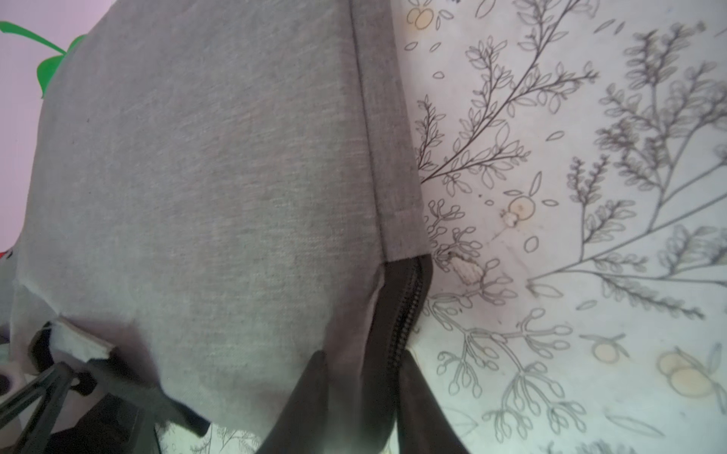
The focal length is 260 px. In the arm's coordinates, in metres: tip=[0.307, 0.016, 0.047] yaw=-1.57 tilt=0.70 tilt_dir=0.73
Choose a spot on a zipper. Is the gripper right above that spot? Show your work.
Zipper: pixel (405, 310)
Spot straight below the gripper: (361, 370)
Error right in the image ≈ 0.014 m
Error up in the image ≈ 0.021 m
Image right, in the arm's axes = (cos(yaw), sin(yaw)) = (cos(-1.57), sin(-1.57)) = (0.001, -1.000)
Image up, in the arm's axes = (-sin(yaw), cos(yaw)) = (1.000, 0.001)
Move = error right × image right + error up × image up = 0.014 × (0.001, -1.000) + 0.021 × (1.000, 0.001) = (0.021, -0.014) m
New position = tip + move = (0.307, 0.016) + (0.021, -0.014) = (0.328, 0.002) m
Length of the move = √(0.021² + (-0.014)²) = 0.025 m
Lined up (within 0.02 m)? 0.025 ≥ 0.02, so no
